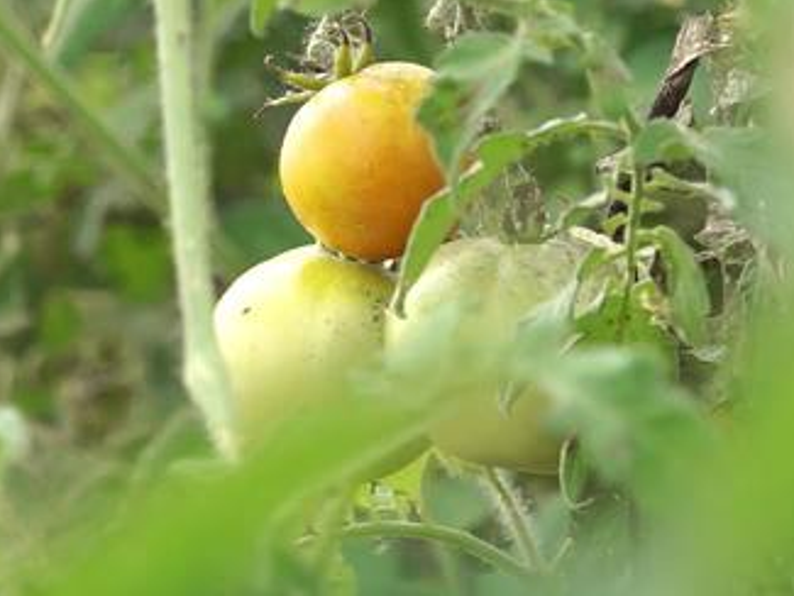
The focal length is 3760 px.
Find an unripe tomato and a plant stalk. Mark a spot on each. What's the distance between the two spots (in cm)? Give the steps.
Unripe tomato: pixel (480, 335), depth: about 95.2 cm
Plant stalk: pixel (440, 538), depth: about 99.6 cm
Offset in the image plane: about 5.7 cm
Depth offset = 99.6 - 95.2 = 4.4 cm
Total distance = sqrt(offset in the image plane^2 + depth offset^2) = sqrt(5.7^2 + 4.4^2) = 7.2 cm
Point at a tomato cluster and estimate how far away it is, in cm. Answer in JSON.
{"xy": [350, 282], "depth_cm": 101.8}
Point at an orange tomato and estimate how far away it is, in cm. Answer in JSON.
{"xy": [362, 162], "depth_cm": 101.7}
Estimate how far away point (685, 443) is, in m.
0.743
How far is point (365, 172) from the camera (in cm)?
101.6
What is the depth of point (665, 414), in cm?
75.0
